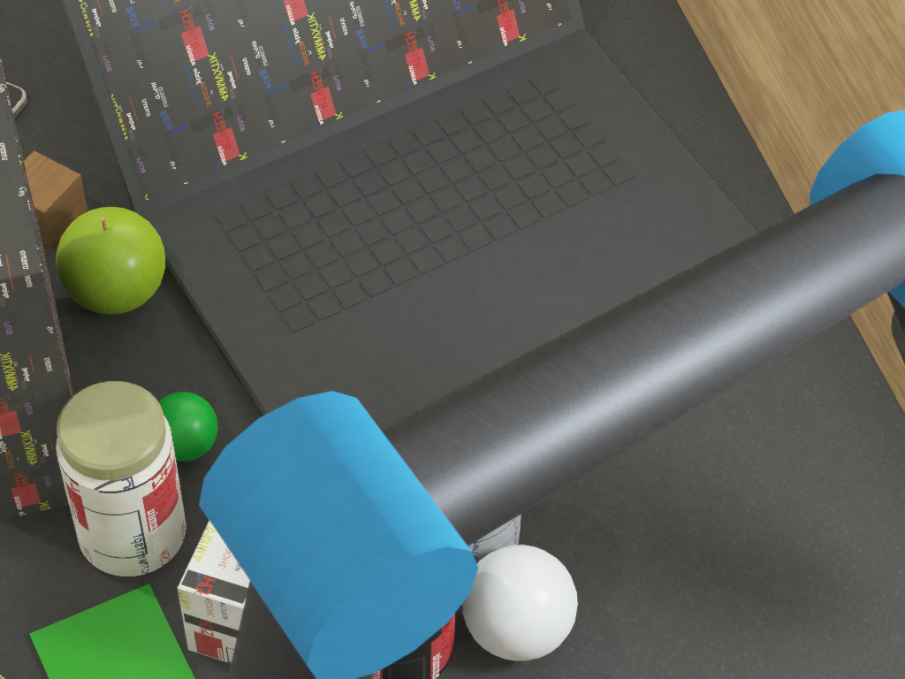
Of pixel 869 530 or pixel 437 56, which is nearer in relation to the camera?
pixel 869 530

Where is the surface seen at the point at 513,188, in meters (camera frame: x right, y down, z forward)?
(0.041, -0.102, 1.463)

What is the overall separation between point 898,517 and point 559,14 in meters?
0.45

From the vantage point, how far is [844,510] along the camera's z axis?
1.33 m

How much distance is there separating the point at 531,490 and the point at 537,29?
83.7 cm

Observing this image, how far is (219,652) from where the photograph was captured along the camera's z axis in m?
1.26

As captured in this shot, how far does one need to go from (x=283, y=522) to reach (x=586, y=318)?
29.22 inches

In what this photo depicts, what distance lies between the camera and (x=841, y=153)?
972 mm

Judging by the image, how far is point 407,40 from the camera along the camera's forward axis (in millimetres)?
1490

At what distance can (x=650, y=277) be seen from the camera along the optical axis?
4.664 feet

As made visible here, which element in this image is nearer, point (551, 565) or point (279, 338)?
point (551, 565)

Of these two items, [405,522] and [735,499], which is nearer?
[405,522]

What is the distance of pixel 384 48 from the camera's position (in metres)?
1.48

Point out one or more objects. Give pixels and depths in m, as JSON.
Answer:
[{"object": "jar", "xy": [121, 478], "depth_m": 1.210}]

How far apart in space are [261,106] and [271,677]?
782mm

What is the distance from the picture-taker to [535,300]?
4.623ft

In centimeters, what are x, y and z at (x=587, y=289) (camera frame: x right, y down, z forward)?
(8.8, -3.3, 141.5)

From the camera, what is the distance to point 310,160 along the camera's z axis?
147.6cm
